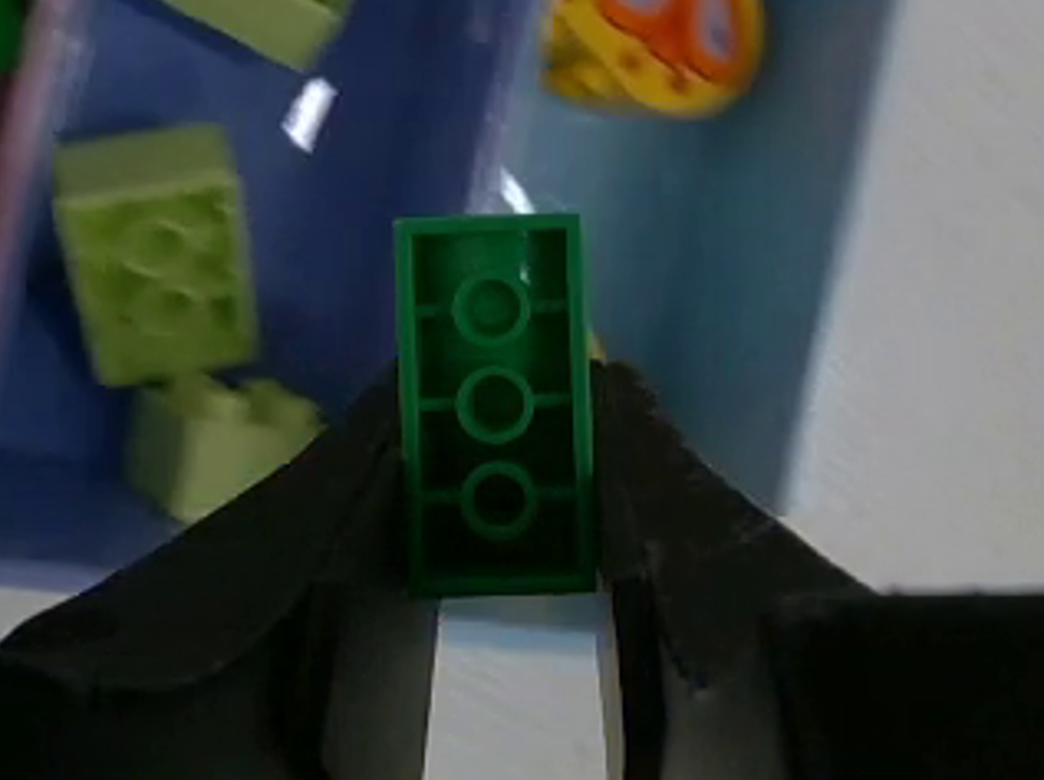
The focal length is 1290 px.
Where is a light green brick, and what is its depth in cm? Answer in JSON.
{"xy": [146, 202], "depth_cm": 24.3}
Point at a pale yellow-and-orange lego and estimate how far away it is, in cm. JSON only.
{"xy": [660, 14], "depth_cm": 27.2}
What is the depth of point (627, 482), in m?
0.102
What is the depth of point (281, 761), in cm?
7.8
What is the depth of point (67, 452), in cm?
26.5
